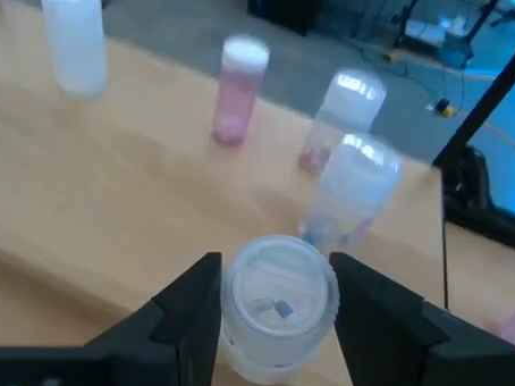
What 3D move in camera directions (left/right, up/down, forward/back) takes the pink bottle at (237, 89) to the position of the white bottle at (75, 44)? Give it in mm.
Left 101 mm / up 28 mm / back 0 mm.

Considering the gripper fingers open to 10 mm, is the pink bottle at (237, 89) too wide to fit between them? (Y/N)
Y.

